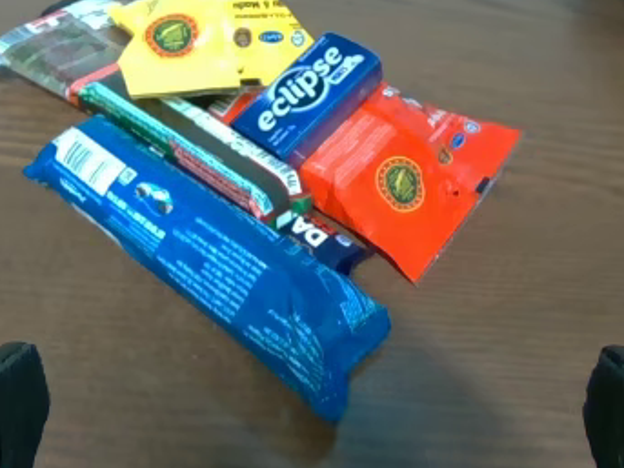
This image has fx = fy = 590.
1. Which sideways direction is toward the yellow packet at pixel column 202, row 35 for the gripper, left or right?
left
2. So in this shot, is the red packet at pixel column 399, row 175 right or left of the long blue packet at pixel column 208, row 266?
right
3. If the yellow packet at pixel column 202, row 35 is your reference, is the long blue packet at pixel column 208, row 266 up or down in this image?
down
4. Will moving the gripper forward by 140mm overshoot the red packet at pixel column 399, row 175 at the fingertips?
no
